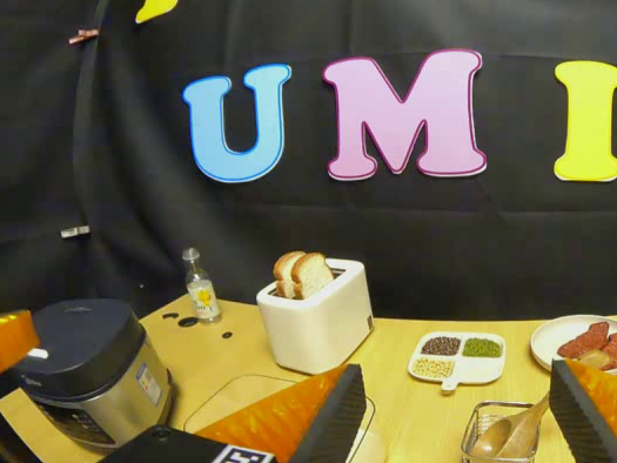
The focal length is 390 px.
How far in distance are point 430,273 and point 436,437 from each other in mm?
474

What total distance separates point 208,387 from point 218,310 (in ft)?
0.876

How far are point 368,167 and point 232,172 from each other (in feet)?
1.138

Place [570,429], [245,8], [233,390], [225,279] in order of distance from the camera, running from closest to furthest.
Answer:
[570,429] < [233,390] < [245,8] < [225,279]

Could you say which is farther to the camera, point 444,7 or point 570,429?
point 444,7

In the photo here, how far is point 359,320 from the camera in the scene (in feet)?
2.266

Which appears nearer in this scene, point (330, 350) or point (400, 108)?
point (330, 350)

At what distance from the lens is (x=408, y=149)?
0.760 metres

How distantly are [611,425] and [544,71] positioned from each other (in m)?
0.845

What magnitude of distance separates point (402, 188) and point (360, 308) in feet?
0.999

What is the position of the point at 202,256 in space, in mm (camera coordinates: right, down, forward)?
(-302, 81, 1025)

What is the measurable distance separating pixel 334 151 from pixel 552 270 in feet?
1.957

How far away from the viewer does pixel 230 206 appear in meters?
0.973

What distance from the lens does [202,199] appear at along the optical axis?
38.87 inches

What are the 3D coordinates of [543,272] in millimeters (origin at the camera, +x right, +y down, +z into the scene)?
(527, 117, 737)

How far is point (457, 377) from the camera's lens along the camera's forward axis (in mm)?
516

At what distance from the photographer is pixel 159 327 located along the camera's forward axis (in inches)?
34.59

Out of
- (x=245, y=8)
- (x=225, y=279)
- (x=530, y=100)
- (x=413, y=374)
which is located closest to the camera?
(x=413, y=374)

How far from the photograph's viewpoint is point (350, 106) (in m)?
0.773

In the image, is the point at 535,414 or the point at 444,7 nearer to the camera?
the point at 535,414

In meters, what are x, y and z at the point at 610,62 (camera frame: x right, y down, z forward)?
(0.659, -0.453, 0.575)

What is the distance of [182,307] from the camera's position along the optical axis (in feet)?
3.237

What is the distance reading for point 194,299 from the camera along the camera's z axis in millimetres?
828
